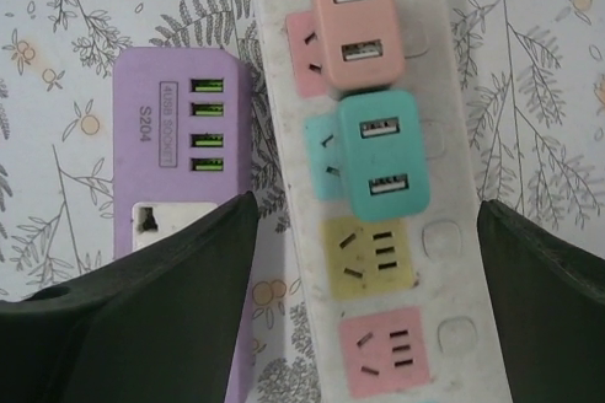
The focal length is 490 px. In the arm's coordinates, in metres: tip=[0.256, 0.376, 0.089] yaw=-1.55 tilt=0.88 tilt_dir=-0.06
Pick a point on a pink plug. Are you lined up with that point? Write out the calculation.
Pink plug: pixel (360, 20)
Spot straight below the gripper: (366, 208)
Gap right in the picture ≈ -0.002 m
Gap up in the picture ≈ 0.058 m
Picture right, in the arm's axes = (cos(yaw), sin(yaw)) = (cos(-1.55), sin(-1.55)) = (0.021, -1.000)
Picture up, in the arm's axes = (-sin(yaw), cos(yaw)) = (1.000, 0.021)
Move = gap right × picture right + gap up × picture up = -0.002 × (0.021, -1.000) + 0.058 × (1.000, 0.021) = (0.058, 0.003) m
Target = tip + move = (0.256, 0.376) + (0.058, 0.003) = (0.314, 0.379) m
Distance to move = √(0.058² + 0.003²) = 0.058 m
Lined up (within 0.02 m)? 0.058 ≥ 0.02, so no
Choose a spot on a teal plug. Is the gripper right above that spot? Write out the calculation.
Teal plug: pixel (379, 155)
Spot straight below the gripper: (366, 208)
Gap right in the picture ≈ 0.003 m
Gap up in the picture ≈ 0.016 m
Picture right, in the arm's axes = (cos(yaw), sin(yaw)) = (cos(-1.55), sin(-1.55)) = (0.021, -1.000)
Picture up, in the arm's axes = (-sin(yaw), cos(yaw)) = (1.000, 0.021)
Move = gap right × picture right + gap up × picture up = 0.003 × (0.021, -1.000) + 0.016 × (1.000, 0.021) = (0.016, -0.003) m
Target = tip + move = (0.256, 0.376) + (0.016, -0.003) = (0.272, 0.373) m
Distance to move = √(0.016² + (-0.003)²) = 0.016 m
Lined up (within 0.02 m)? 0.016 < 0.02, so yes
